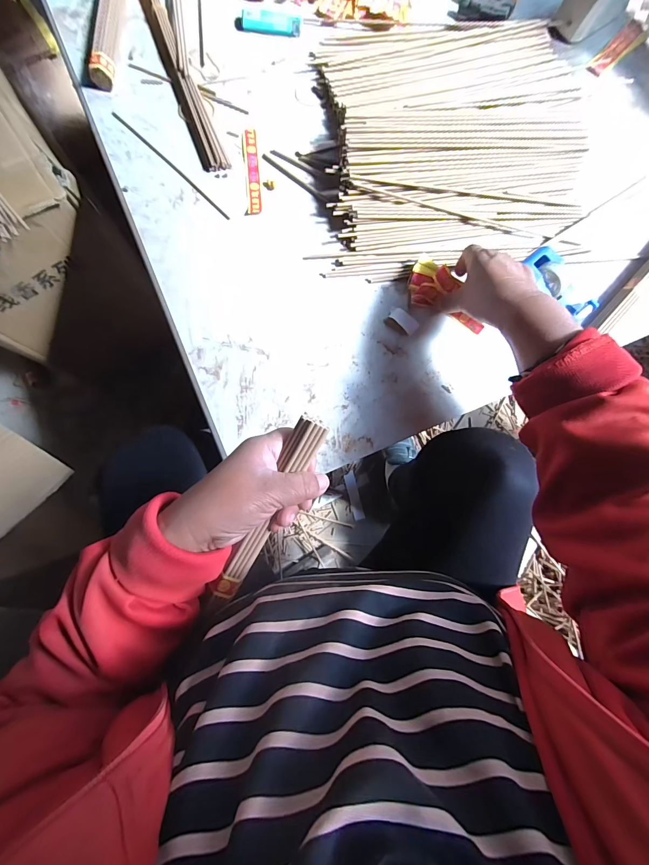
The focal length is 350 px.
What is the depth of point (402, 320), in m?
0.416
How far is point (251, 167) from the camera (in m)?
0.429
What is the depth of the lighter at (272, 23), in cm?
46.0
